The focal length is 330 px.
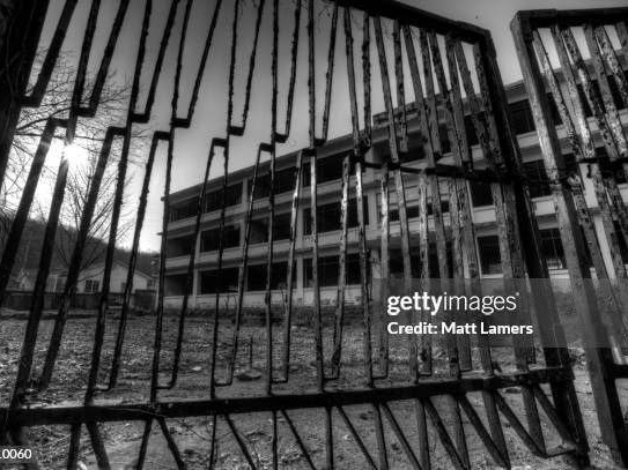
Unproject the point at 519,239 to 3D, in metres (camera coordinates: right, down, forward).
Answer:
(1.47, 0.03, 2.40)

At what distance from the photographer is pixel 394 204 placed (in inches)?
803

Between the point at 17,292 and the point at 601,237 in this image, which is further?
the point at 17,292

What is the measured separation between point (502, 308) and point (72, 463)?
2505mm

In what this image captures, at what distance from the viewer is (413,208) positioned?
19.5 meters

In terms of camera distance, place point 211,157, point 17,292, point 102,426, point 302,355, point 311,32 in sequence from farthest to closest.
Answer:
point 17,292 > point 302,355 > point 102,426 > point 311,32 > point 211,157

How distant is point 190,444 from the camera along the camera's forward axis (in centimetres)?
242

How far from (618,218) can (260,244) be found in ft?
79.3

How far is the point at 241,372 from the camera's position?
545 cm

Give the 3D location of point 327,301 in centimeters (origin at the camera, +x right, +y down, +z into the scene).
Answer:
(83, 408, 2029)

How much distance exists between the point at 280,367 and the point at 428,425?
3.57m

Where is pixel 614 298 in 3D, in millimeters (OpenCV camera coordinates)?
(2163, 458, 2428)

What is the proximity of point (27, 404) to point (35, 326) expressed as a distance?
0.29 m

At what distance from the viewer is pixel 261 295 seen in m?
23.3

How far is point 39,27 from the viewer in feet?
5.19

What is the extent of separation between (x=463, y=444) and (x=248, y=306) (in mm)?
22946

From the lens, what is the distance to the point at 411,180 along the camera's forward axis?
18366 millimetres

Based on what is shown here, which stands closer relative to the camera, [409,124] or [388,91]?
[388,91]

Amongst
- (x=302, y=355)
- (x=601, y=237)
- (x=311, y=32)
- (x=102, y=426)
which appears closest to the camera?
(x=311, y=32)

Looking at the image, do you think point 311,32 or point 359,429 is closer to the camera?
point 311,32

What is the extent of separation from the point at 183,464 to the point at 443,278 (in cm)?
172

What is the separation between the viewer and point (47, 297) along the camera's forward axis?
21.0 metres

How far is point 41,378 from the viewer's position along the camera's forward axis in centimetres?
130
